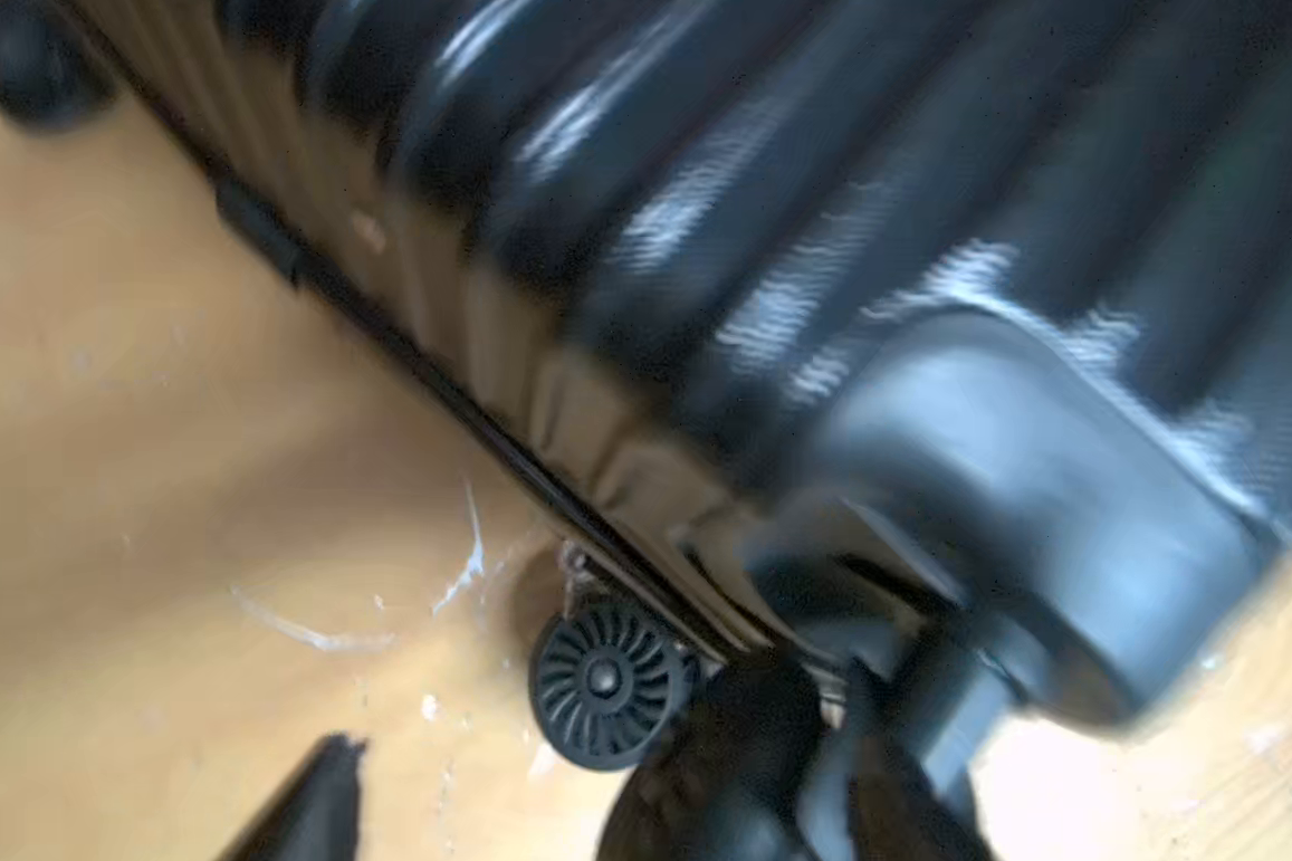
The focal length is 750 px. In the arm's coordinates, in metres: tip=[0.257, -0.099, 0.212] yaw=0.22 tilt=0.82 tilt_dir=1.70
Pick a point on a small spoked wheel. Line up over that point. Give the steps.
Small spoked wheel: at (605, 686)
Spot straight below the gripper: (519, 669)
Gap right in the image ≈ 0.031 m
Gap up in the image ≈ -0.005 m
Image right, in the arm's axes = (cos(yaw), sin(yaw)) = (cos(0.22), sin(0.22)) = (0.976, 0.218)
Image up, in the arm's axes = (-sin(yaw), cos(yaw)) = (-0.218, 0.976)
Move = gap right · image right + gap up · image up = 0.031 · (0.976, 0.218) + (-0.005) · (-0.218, 0.976) = (0.031, 0.002) m
New position = tip + move = (0.257, -0.099) + (0.031, 0.002) = (0.288, -0.097) m
Length of the move = √(0.031² + 0.002²) = 0.031 m
Lined up already (within 0.02 m)? 0.031 ≥ 0.02, so no
